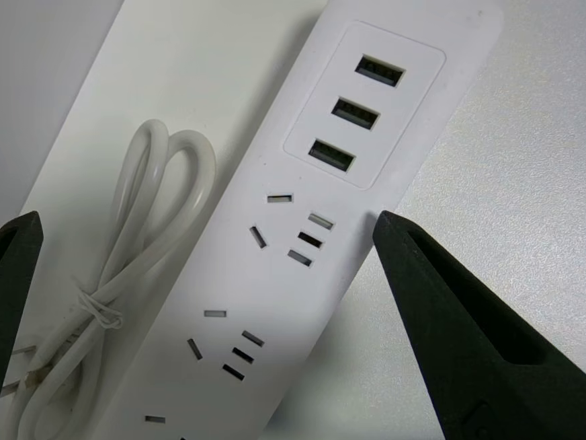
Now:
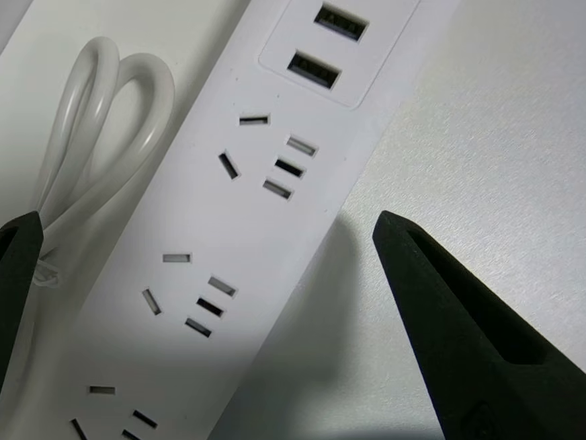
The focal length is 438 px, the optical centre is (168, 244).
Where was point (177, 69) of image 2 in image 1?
[218, 143]
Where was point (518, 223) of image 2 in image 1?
[529, 250]
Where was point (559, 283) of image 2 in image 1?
[573, 303]
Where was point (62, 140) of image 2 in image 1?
[126, 205]
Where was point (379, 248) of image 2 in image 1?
on the gripper
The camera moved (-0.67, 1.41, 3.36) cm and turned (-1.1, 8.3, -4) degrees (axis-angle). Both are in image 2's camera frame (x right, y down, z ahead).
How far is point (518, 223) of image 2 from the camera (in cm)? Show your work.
Same point in image 1: (529, 250)
Lens distortion: small
Corrected for the turn = (529, 250) rotated by (1.1, -8.3, 4) degrees = (432, 262)
Shift in x = 432 - 518 = -86 px
Pixels from centre = 432 - 168 = 264 px
Depth = (focal length · move right - pixels from centre · move ahead) / shift = (438 · (-0.67) - 264 · 3.36) / (-86) = (-293.46 - 887.04) / (-86) = -1180.5 / (-86) = 13.7 cm
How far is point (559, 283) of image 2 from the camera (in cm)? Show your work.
Same point in image 1: (573, 303)
Lens distortion: small
Corrected for the turn = (573, 303) rotated by (1.1, -8.3, 4) degrees = (464, 311)
Shift in x = 464 - 559 = -95 px
Pixels from centre = 464 - 168 = 296 px
Depth = (focal length · move right - pixels from centre · move ahead) / shift = (438 · (-0.67) - 296 · 3.36) / (-95) = (-293.46 - 994.56) / (-95) = -1288.02 / (-95) = 13.6 cm
